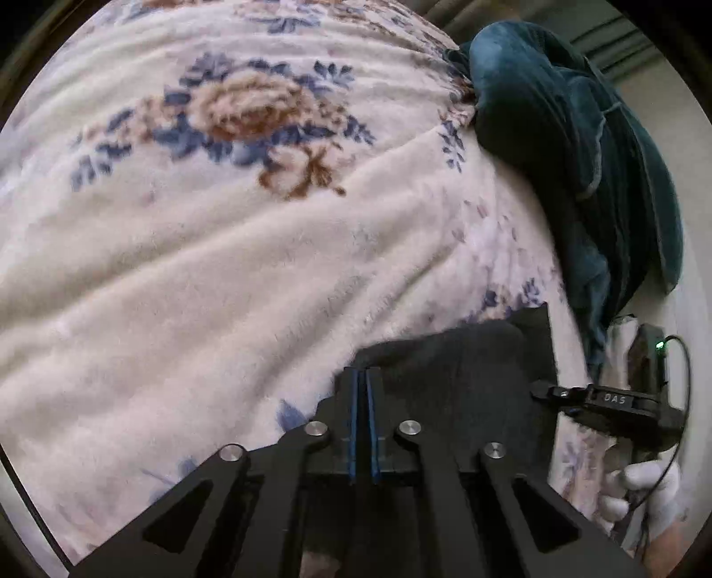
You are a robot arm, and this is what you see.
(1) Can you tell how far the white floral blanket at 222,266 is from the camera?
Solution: ~12.3 cm.
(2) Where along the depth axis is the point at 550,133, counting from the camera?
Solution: ~28.0 cm.
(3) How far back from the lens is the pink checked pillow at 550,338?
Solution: I can't find the pink checked pillow in this picture.
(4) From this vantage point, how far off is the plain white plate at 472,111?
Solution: There isn't a plain white plate in this view.
